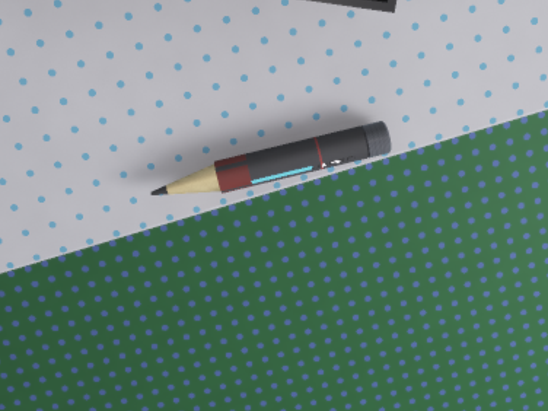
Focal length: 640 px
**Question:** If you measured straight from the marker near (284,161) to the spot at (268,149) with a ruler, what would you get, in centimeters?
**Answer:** Approximately 1.1 centimeters.

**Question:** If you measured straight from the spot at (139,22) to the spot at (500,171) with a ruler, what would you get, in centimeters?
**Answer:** Approximately 81.4 centimeters.

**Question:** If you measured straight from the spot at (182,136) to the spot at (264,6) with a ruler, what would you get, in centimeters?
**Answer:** Approximately 7.6 centimeters.

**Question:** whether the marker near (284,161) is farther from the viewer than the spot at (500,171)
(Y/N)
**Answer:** N.

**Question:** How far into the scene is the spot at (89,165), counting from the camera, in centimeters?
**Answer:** Approximately 32.3 centimeters.

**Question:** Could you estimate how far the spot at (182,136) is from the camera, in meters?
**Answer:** Approximately 0.321 meters.

